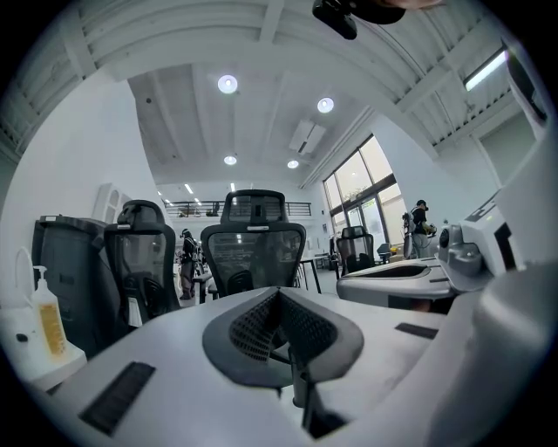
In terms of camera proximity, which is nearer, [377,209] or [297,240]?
[297,240]

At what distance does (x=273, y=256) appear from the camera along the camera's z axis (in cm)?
64.6

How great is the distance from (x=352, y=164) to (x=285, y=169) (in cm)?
310.0

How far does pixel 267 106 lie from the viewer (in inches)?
133.85

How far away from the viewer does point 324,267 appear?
490.6 cm

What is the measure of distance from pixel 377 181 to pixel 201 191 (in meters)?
7.03

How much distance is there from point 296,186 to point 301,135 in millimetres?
2758

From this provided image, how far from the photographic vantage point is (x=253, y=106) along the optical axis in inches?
131.25

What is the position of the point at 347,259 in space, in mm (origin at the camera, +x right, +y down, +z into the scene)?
(920, 481, 1624)

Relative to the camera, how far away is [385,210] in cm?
350.0

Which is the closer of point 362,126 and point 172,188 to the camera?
point 362,126

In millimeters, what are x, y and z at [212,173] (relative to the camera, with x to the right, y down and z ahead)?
(-2930, -2236, 5288)

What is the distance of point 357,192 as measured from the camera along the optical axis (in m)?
4.42

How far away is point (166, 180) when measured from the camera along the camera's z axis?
468.8cm

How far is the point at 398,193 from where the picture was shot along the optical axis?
3.04 meters

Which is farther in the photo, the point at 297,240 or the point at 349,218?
the point at 349,218

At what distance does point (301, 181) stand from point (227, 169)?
366.9 cm

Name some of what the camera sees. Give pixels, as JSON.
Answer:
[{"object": "yellow label", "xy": [48, 319]}]
